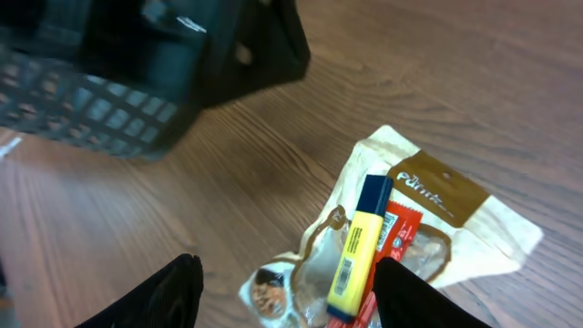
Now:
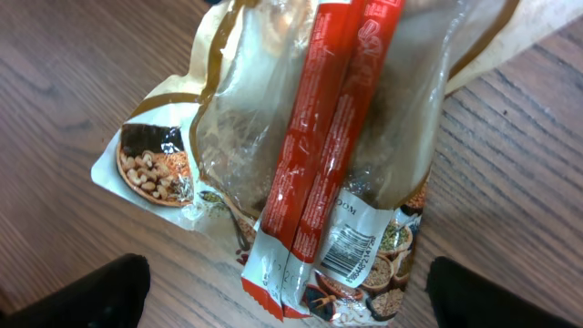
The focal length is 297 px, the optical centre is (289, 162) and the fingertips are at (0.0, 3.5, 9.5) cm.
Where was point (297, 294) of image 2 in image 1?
out of view
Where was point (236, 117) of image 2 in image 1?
[316, 278]
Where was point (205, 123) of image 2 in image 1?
[299, 276]
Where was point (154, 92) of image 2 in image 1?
[277, 256]
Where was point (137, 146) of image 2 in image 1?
[261, 282]
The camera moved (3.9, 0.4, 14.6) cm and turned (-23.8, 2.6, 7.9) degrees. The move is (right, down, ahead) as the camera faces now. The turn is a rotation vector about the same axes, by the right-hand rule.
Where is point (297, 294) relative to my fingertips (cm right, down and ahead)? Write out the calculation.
Match in image 1: out of view, so can't triangulate
Depth ~ 10.8 cm
Right of the camera = (x - centre x) * depth / focal length = (297 - 289) * 10.8 / 297 = 0.3 cm
Down from the camera = (y - centre y) * depth / focal length = (294 - 162) * 10.8 / 297 = 4.8 cm
Offset = (right, down, depth) - fingertips = (0.3, 4.8, 10.8) - (0.0, 3.5, 9.5) = (0.3, 1.3, 1.3) cm
If I closed now, would that point be between the fingertips? maybe
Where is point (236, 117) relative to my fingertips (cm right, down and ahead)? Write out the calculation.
Match in image 1: (316, 278)
Lens distortion: small
Without the rotation = (316, 278) rotated by (23.8, -2.6, -7.9) degrees = (307, 146)
Shift in x = 307 - 236 = 71 px
Pixels from centre = 307 - 289 = 18 px
Depth = (focal length * move right - pixels from centre * move ahead) / shift = (297 * 3.9 - 18 * 14.6) / 71 = (1158.3 - 262.8) / 71 = 895.5 / 71 = 12.6 cm
Right of the camera = (x - centre x) * depth / focal length = (236 - 289) * 12.6 / 297 = -2.2 cm
Down from the camera = (y - centre y) * depth / focal length = (117 - 162) * 12.6 / 297 = -1.9 cm
Offset = (right, down, depth) - fingertips = (-2.2, -1.9, 12.6) - (0.0, 3.5, 9.5) = (-2.2, -5.4, 3.1) cm
If I closed now, would that point be between the fingertips? no
